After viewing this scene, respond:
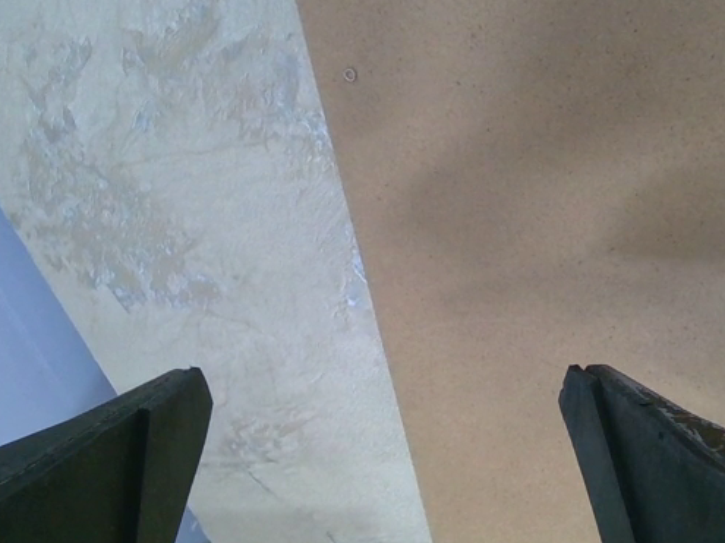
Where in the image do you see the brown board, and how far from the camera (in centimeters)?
[703, 133], 14.4 centimeters

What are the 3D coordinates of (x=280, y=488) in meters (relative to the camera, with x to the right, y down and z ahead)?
(-0.039, 0.106, 0.313)

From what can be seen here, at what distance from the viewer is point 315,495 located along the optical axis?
11.81 inches

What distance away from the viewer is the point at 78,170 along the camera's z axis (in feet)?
0.94

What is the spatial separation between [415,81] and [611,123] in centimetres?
5.6

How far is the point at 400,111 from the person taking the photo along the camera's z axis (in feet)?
0.61

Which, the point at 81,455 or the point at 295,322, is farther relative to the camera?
the point at 295,322

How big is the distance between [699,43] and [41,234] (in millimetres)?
302

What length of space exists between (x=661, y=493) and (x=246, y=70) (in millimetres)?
177

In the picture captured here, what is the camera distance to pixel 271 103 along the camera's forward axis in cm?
21.4

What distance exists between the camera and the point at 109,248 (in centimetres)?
30.0

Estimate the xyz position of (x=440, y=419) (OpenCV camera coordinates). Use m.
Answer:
(0.029, 0.054, 0.230)

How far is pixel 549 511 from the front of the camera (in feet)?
0.73

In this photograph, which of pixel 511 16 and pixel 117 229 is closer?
pixel 511 16

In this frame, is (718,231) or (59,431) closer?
(59,431)

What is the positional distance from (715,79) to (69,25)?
22.8 cm

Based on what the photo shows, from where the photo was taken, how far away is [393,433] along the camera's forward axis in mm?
253

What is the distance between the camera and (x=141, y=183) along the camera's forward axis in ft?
0.88
